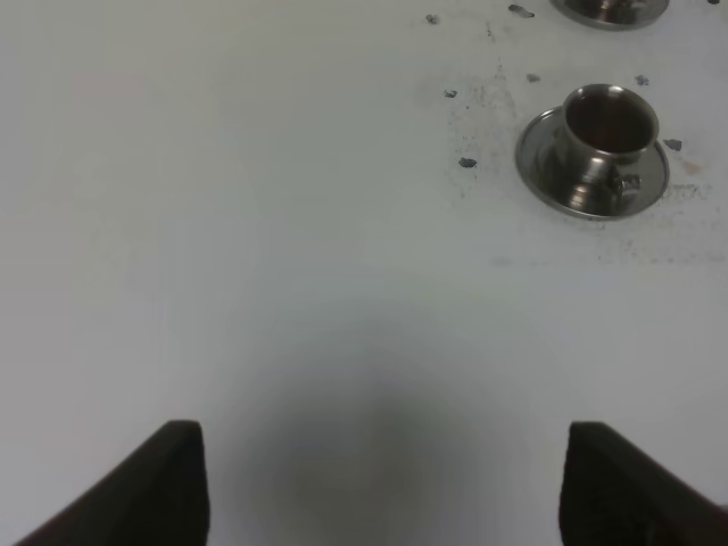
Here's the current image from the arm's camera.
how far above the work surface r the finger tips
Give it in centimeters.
21.6
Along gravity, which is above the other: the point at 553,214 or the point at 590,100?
point at 590,100
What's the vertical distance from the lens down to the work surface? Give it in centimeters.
33.7
